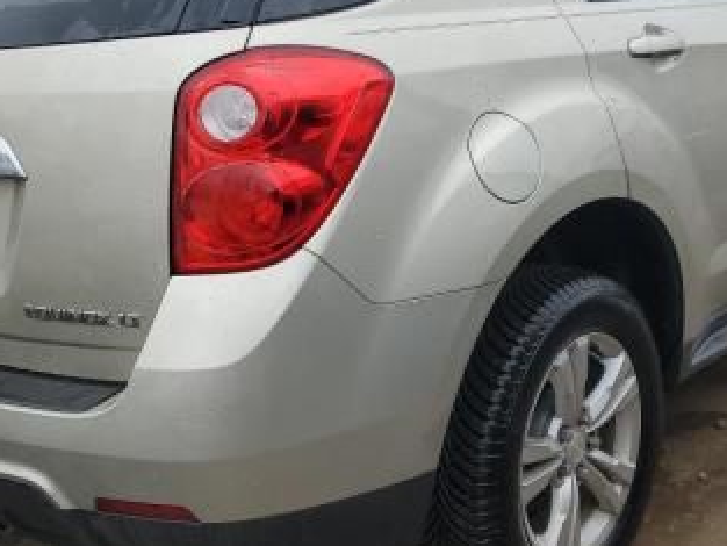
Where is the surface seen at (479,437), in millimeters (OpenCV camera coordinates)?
(228, 322, 2325)

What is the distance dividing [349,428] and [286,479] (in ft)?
0.46

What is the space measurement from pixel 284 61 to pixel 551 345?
823mm

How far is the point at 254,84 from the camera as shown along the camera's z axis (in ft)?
6.63

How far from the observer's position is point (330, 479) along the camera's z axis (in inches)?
83.8

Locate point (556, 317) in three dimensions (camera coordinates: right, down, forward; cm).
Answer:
(40, 9, 244)

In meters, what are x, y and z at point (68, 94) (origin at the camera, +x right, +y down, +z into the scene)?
(-0.52, -0.32, 2.12)

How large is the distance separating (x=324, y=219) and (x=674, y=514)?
166 centimetres

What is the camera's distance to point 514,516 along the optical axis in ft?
7.94

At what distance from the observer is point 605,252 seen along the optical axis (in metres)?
2.88

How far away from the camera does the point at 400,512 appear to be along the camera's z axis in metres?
2.26

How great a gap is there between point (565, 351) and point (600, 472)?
0.37 meters

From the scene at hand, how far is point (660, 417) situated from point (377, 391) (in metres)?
1.05

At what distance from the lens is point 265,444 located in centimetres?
203

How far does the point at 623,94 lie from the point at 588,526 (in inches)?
39.3

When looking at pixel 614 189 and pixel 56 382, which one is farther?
pixel 614 189

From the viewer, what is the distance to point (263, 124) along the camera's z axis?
79.3 inches

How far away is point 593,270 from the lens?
9.33 ft

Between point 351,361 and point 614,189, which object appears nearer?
point 351,361

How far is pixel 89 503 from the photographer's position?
2138 mm
